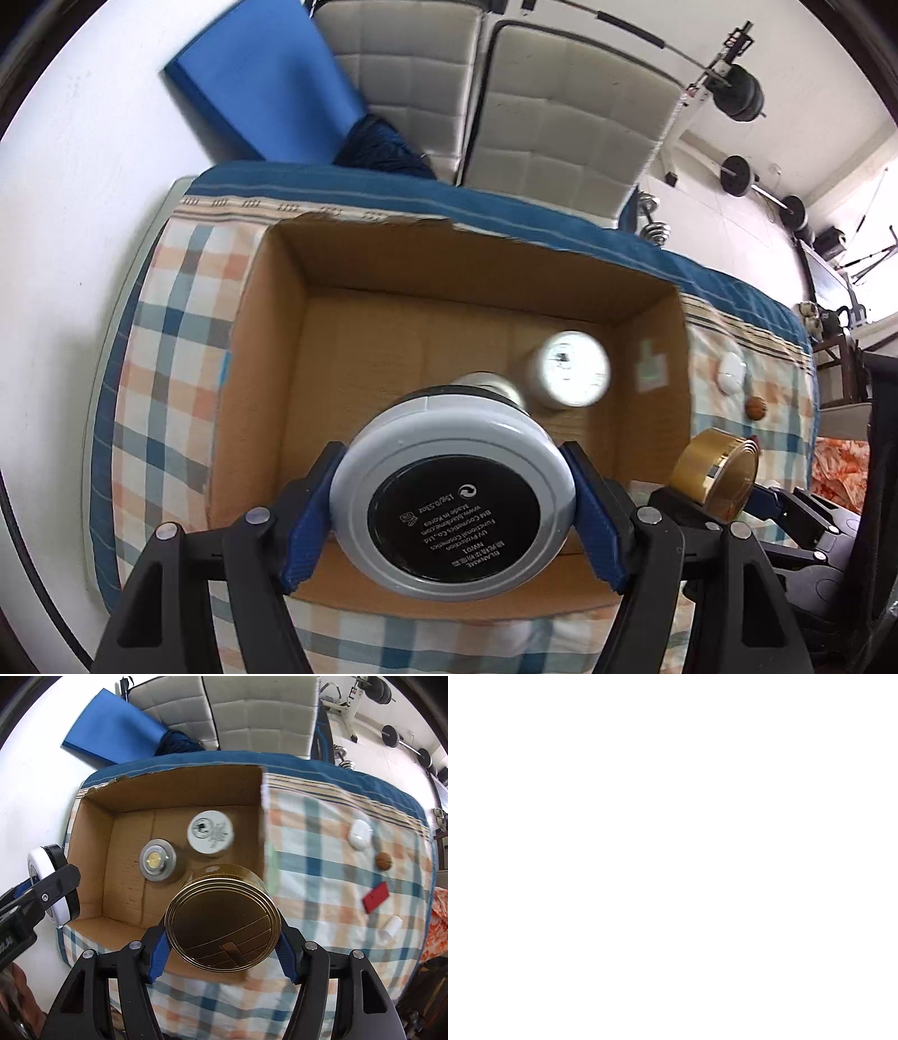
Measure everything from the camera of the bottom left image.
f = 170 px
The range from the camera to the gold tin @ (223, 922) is 9.0 centimeters.
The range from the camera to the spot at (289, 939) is 8.1 centimeters.
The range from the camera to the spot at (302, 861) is 25.1 centimeters.
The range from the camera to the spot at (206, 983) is 25.4 centimeters.
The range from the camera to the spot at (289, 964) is 7.1 centimeters.
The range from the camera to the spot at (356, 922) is 21.6 centimeters.
